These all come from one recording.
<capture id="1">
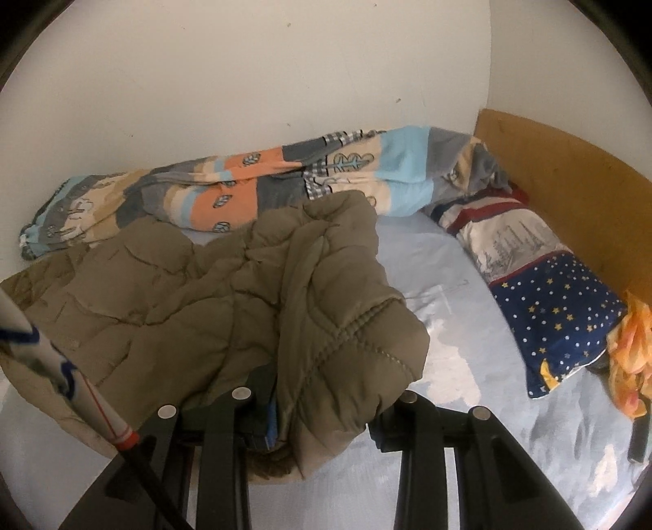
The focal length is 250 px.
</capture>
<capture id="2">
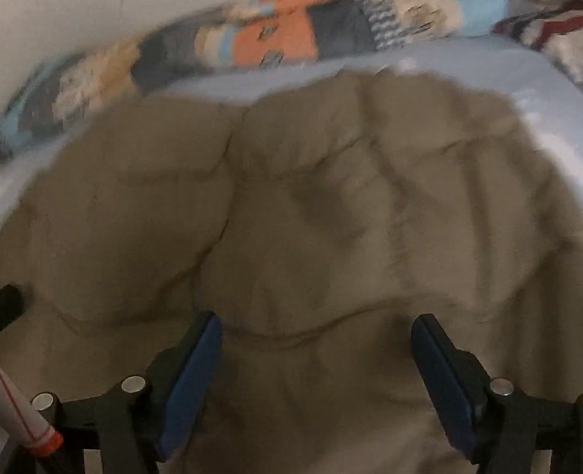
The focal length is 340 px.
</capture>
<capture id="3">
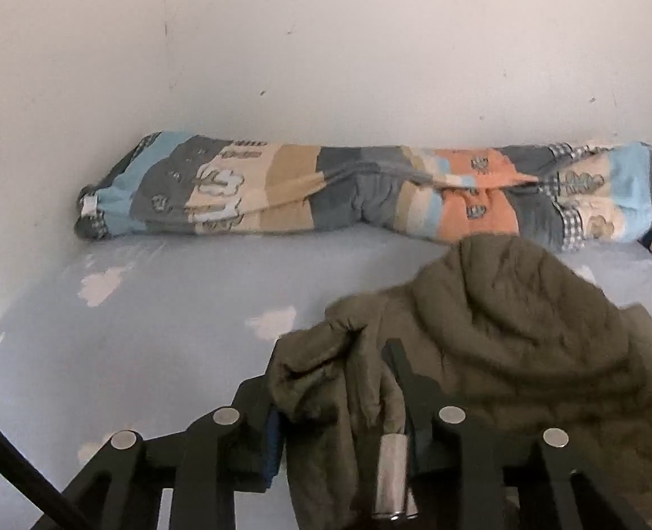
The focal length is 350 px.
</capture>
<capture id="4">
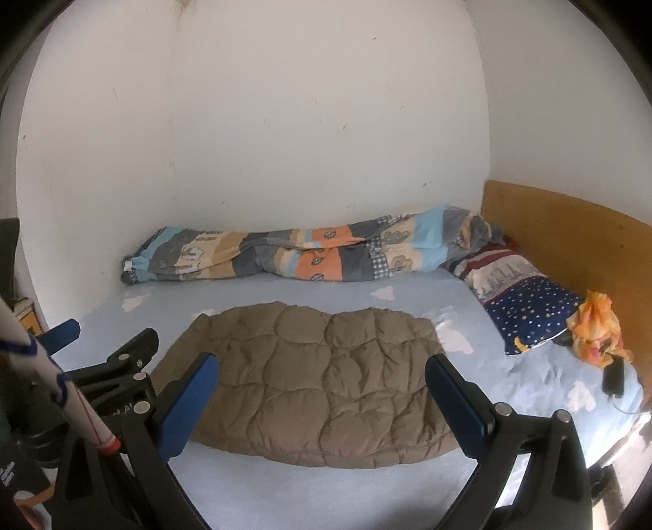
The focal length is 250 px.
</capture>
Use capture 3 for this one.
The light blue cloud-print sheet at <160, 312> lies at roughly 51.3 centimeters from the camera.
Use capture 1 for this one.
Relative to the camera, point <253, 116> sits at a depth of 79.2 centimeters.
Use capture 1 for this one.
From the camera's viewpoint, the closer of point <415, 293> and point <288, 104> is point <415, 293>.
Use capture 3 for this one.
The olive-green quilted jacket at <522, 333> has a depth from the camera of 32.8 centimeters.
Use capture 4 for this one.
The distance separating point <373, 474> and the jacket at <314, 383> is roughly 17.1 centimeters.
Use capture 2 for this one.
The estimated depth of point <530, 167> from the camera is 16.2 centimeters.
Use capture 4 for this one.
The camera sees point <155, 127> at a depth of 100.0 centimeters.
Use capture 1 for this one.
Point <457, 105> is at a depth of 77.3 centimeters.
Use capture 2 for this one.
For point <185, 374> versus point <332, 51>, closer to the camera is point <185, 374>.
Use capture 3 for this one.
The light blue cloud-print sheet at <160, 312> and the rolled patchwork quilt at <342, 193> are 41.5 centimeters apart.
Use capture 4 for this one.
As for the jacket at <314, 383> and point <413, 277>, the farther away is point <413, 277>.
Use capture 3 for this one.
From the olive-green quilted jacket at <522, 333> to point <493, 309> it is 4.3 centimeters.
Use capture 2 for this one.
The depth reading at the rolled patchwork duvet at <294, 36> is 56.8 centimeters.
